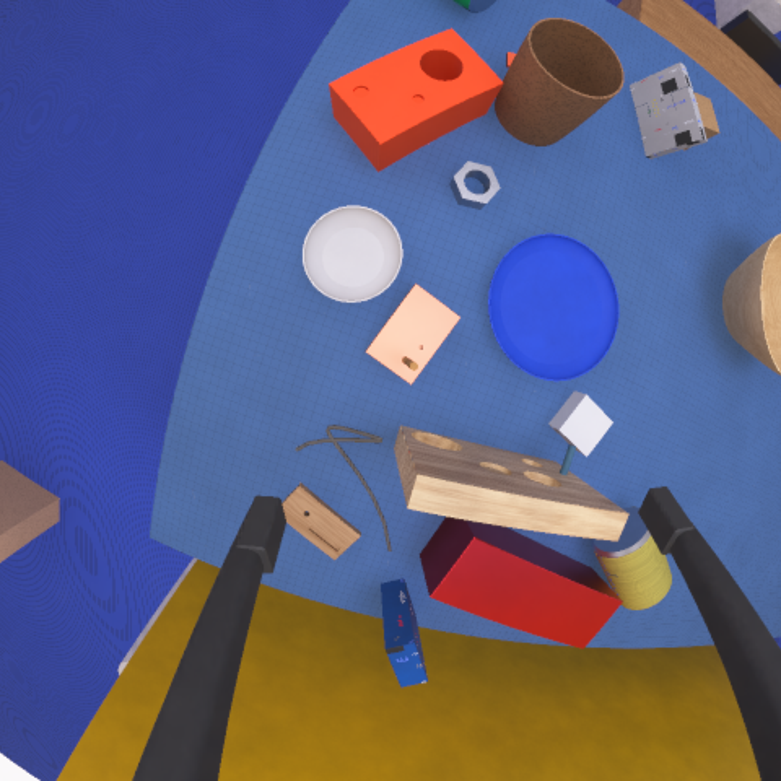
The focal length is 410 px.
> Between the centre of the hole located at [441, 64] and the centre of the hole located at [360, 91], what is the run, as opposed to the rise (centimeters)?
8
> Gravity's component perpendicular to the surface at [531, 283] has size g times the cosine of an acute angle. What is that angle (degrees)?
0
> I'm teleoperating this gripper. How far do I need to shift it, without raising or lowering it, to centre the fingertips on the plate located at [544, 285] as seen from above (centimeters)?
17
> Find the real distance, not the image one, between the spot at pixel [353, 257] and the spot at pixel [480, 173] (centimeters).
14
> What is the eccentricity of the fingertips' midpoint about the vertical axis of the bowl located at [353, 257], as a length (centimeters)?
12
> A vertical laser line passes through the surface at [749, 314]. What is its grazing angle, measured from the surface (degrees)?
20
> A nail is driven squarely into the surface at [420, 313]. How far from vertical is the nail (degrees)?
0
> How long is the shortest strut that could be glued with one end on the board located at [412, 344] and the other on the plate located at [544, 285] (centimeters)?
3
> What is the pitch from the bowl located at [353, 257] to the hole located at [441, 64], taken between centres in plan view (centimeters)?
19
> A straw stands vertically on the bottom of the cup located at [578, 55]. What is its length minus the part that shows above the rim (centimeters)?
10
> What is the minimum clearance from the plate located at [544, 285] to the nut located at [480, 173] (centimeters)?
5
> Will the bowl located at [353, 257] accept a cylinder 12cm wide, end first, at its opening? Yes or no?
No.
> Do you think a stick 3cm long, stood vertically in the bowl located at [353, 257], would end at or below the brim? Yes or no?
No.
